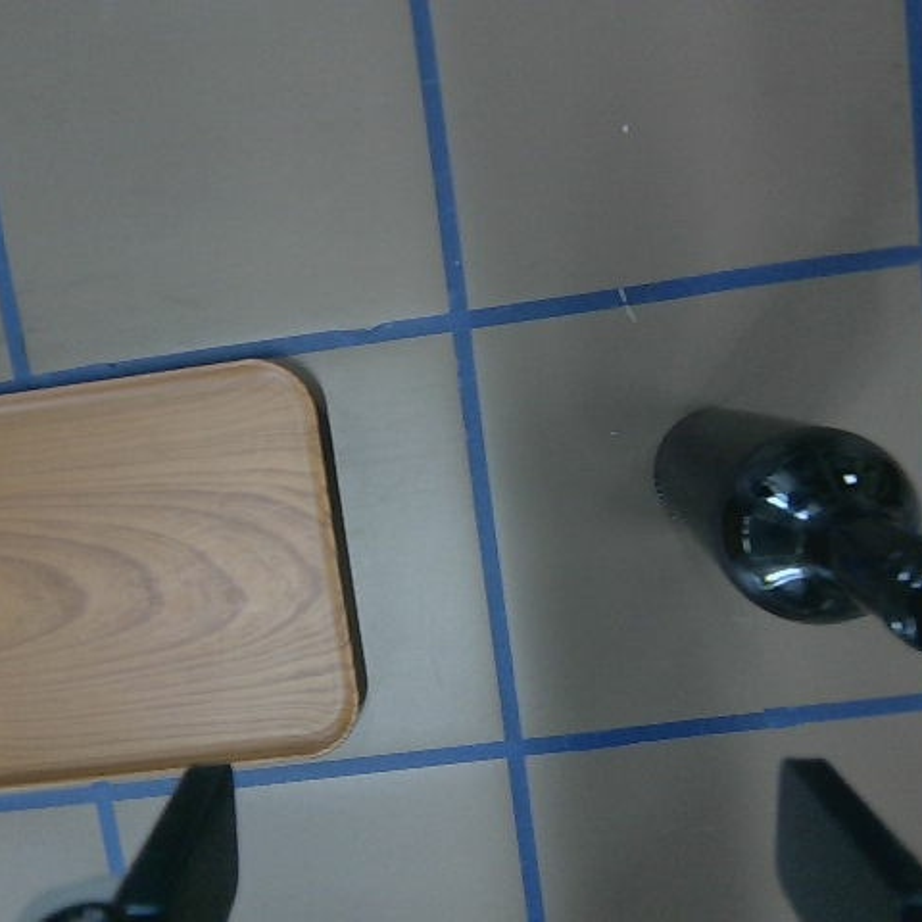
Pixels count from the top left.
<question>If the picture stays fixed, which way must the frame move to put the bottle at [803, 509] in the centre, left or right?</question>
<answer>right</answer>
<question>Would pulling the tray at [77, 581] to the left bring it closer to the centre of the photo?</question>
<answer>no</answer>
